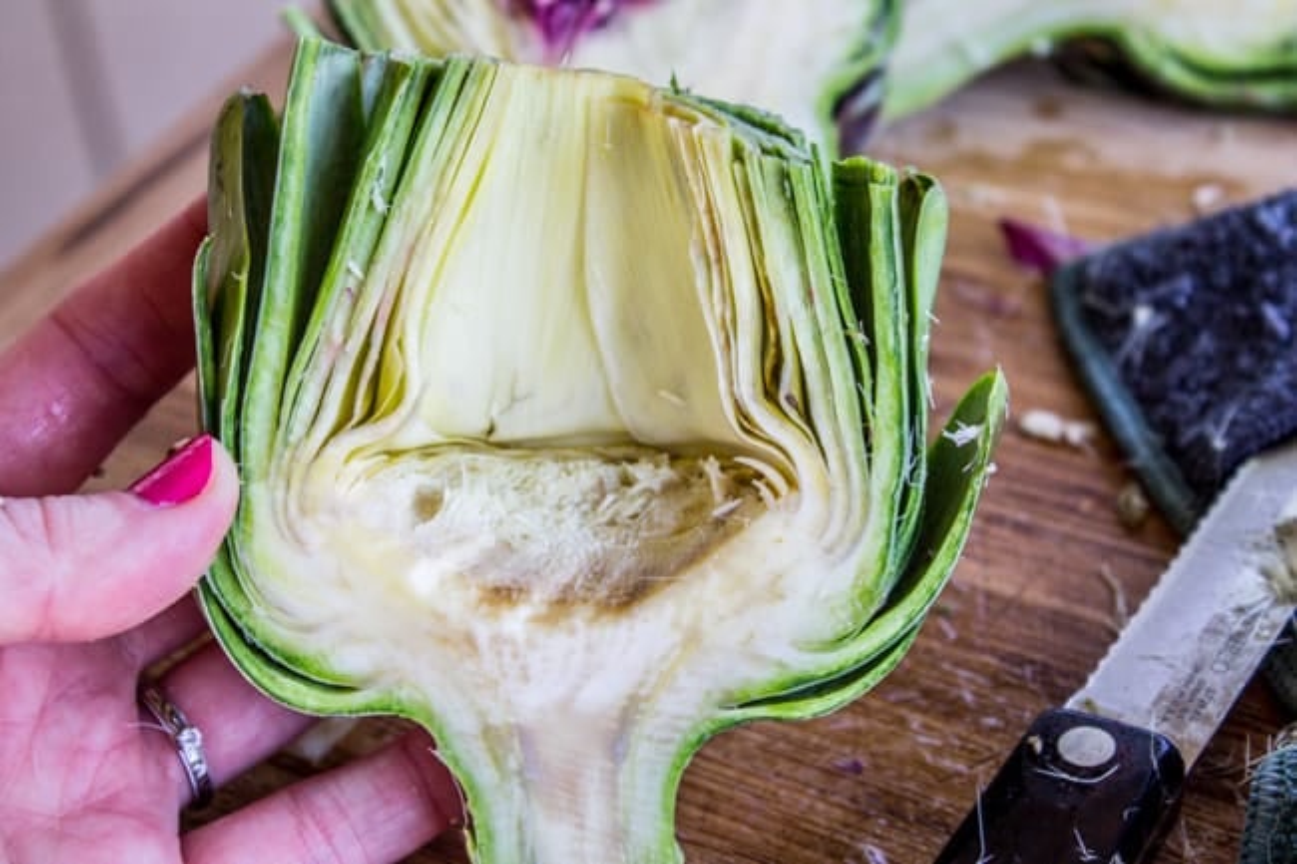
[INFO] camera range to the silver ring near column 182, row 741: 36.2 centimeters.
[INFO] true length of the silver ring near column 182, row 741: 1.8 centimeters.
